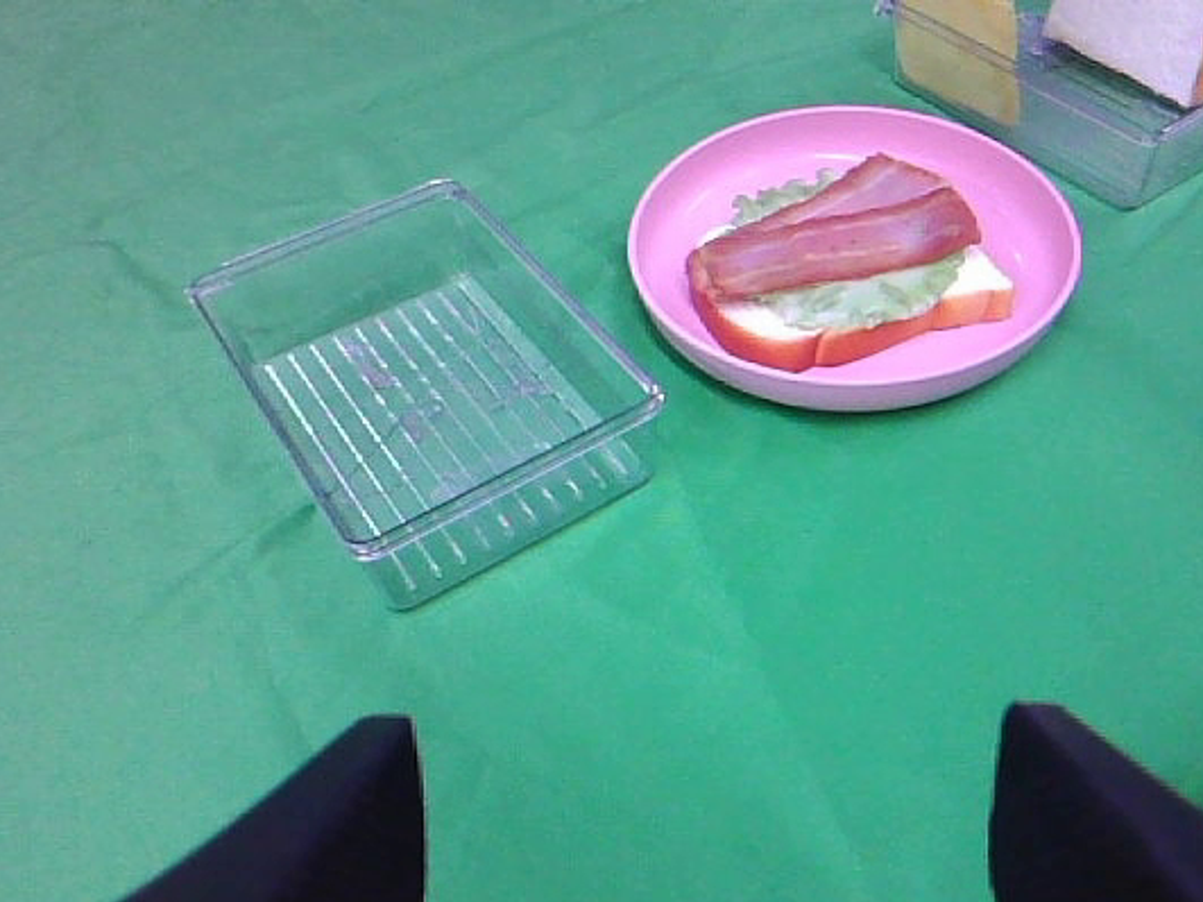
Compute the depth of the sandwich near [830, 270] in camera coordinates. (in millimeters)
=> roughly 511 millimetres
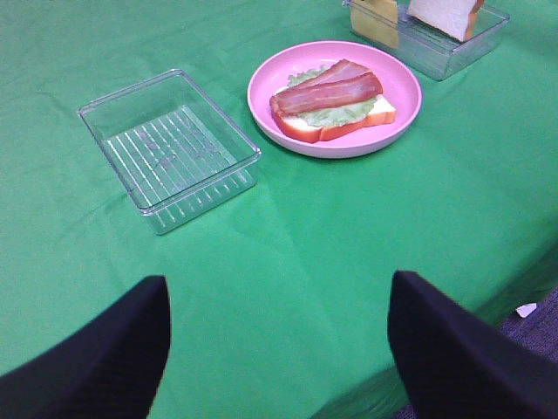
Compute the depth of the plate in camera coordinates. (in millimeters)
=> roughly 546 millimetres
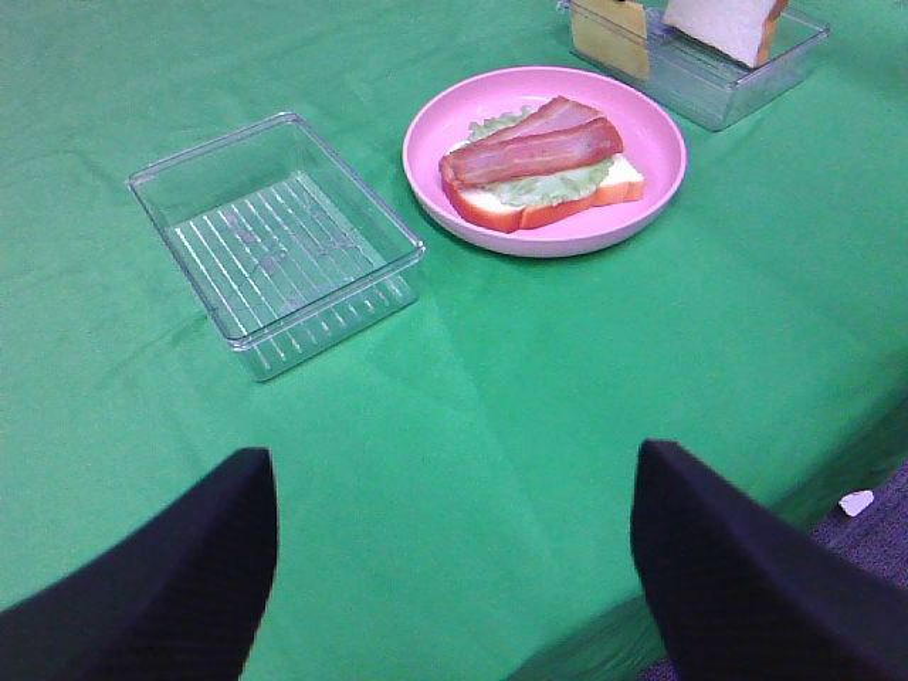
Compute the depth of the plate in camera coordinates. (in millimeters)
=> roughly 546 millimetres
